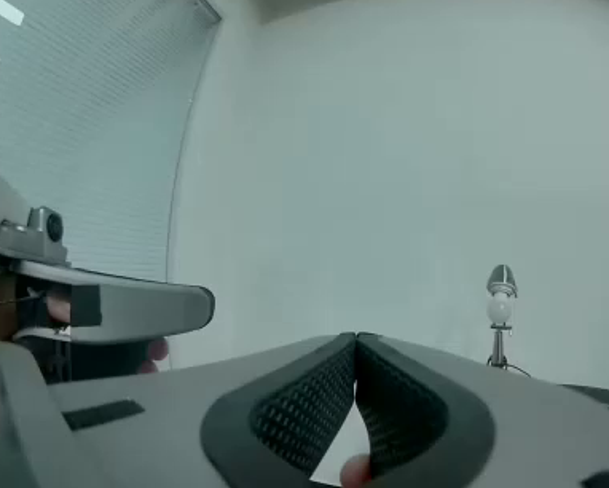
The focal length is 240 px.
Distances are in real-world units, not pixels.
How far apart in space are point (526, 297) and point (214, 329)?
122.9 cm

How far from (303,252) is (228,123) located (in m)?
0.718

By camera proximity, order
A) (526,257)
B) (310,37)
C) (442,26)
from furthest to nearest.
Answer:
(310,37) → (442,26) → (526,257)

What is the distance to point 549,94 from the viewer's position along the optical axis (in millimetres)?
564

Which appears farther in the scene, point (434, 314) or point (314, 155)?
point (314, 155)

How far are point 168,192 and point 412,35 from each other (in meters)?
1.308

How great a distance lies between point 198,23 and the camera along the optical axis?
824 millimetres

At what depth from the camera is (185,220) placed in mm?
915

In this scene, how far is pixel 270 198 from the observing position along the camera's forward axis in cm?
106.8

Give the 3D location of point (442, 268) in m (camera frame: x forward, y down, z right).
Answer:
(0.768, 0.101, 0.484)

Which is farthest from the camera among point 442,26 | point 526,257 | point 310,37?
point 310,37

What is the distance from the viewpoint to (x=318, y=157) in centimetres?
98.9

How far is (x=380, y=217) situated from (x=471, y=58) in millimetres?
879

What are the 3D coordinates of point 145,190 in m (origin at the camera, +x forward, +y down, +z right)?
(0.774, -0.164, -0.550)

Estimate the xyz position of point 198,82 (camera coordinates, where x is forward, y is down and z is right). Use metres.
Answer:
(0.900, -0.675, -0.495)

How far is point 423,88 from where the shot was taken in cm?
81.1

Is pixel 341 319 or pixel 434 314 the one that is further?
pixel 341 319

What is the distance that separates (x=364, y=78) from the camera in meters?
0.924

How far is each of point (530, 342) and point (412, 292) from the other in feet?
1.611

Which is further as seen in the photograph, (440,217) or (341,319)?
(341,319)

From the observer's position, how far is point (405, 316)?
81.6 cm

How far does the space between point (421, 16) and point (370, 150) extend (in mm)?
859

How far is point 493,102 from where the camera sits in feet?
2.239
